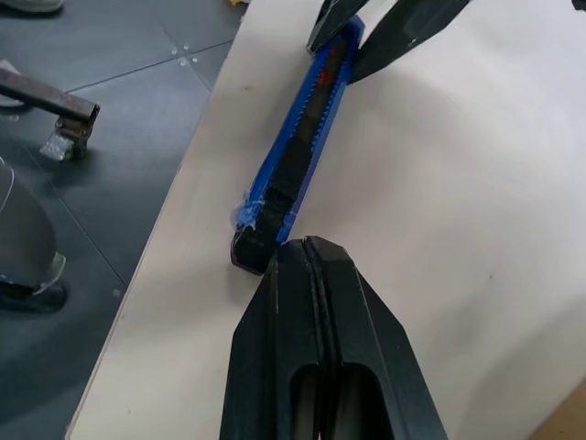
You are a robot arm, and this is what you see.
Give the depth of the spot at column 169, row 82 relative to the camera.
A. 313.1 cm B. 88.6 cm C. 166.6 cm
B
Looking at this photo, what's the depth of the spot at column 371, row 306?
A. 6.8 cm B. 3.7 cm C. 12.5 cm
A
Camera distance of the spot at column 149, row 324?
A. 20.5 cm B. 9.4 cm
B
the camera and the spot at column 179, row 384 more than 20 cm apart?
A. No B. Yes
A
Depth estimate for the spot at column 303, row 262, please.
A. 13.3 cm B. 4.5 cm C. 7.7 cm
C
What is the distance between the camera and the spot at column 351, row 295?
A. 11.1 cm B. 6.7 cm
B
Find the depth of the spot at column 248, row 324.
A. 6.5 cm B. 14.2 cm C. 67.8 cm D. 31.1 cm
A
